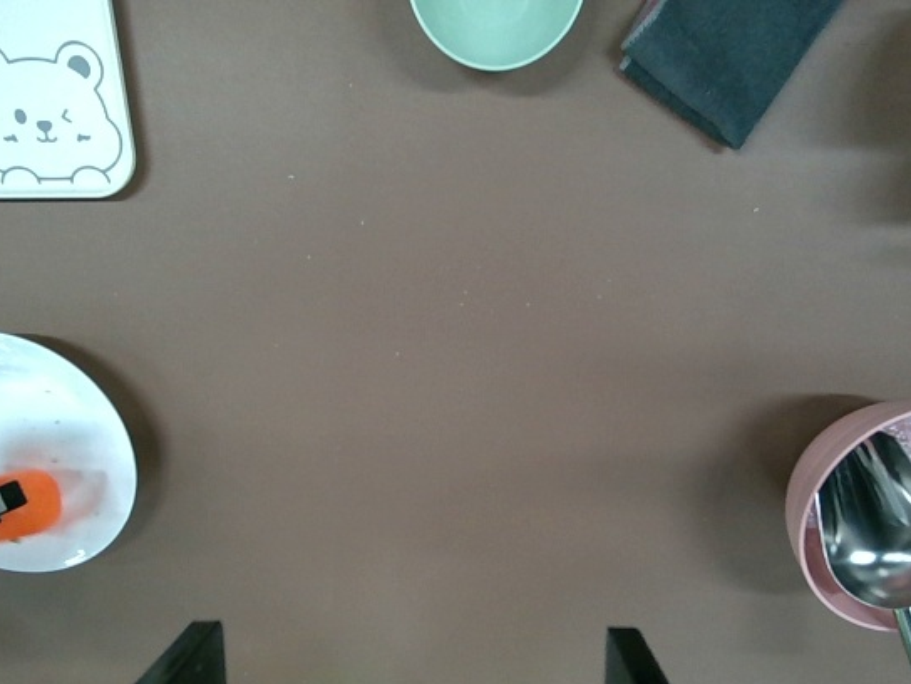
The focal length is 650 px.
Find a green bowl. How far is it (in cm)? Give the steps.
Pixel: (498, 25)
Opposite edges: (427, 36), (565, 36)
Size in the image = 565 − 427 = 138 px
Actual size ≈ 9.4 cm
Distance from the camera = focal length × actual size ÷ size in the image = 650 × 9.4 ÷ 138 = 44.3 cm
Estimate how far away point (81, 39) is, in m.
0.48
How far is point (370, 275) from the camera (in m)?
0.53
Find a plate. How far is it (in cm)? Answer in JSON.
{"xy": [27, 450], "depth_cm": 57.6}
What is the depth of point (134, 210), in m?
0.52
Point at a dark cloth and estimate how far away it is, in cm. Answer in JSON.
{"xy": [725, 51], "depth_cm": 46.4}
